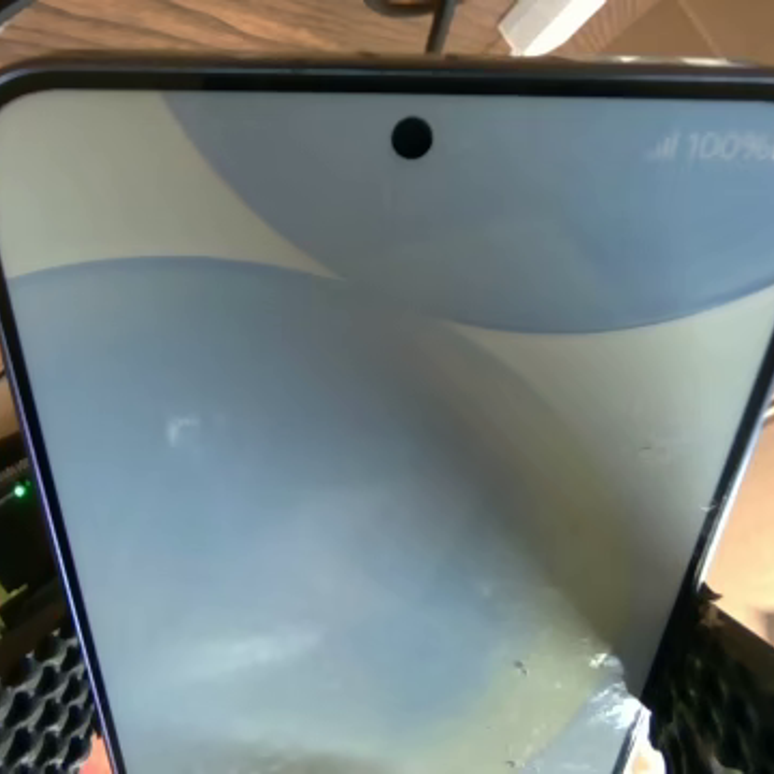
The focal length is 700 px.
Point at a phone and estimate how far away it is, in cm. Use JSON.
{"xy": [396, 291], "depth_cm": 6.7}
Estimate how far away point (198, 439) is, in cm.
7.5
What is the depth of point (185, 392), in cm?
7.2
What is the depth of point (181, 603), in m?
0.086
